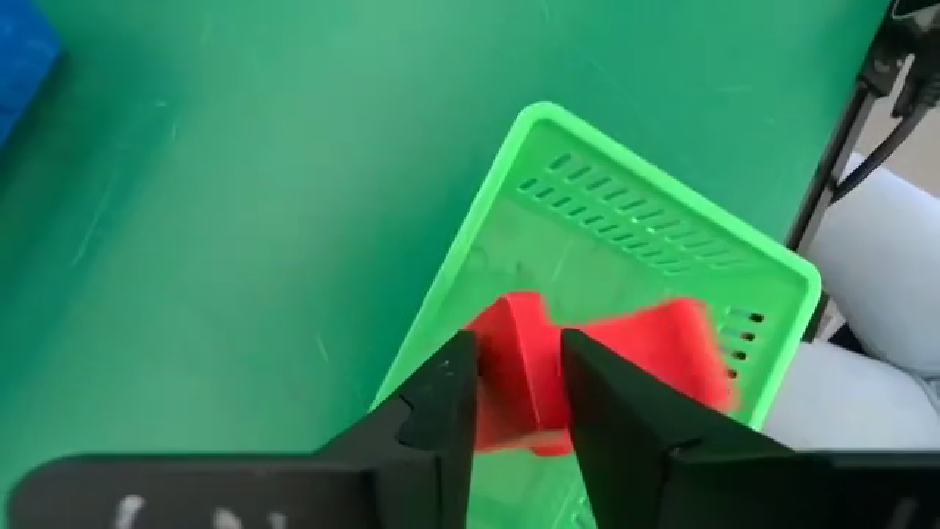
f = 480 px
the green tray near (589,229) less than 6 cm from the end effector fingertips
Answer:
Nope
